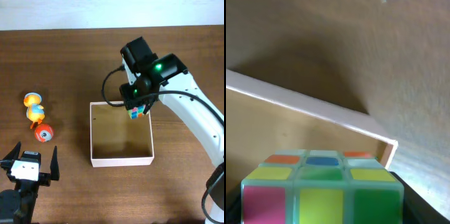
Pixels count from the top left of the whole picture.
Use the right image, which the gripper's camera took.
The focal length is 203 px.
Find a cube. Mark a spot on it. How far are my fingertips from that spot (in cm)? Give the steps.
Where the fingertips would meet: at (312, 185), depth ≈ 9.5 cm
Cube: at (321, 187), depth ≈ 6.6 cm
Forward = object depth − fingertip depth = 6.6 − 9.5 = -2.9 cm
Right of the fingertips ≈ 0.3 cm
Down from the fingertips ≈ -1.0 cm
Straight-line distance = √(forward² + right² + down²) = √((-2.9)² + 0.3² + (-1.0)²) = 3.1 cm
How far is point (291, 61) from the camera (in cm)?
24.0
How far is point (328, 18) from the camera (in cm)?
22.9
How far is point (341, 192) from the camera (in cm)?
6.6
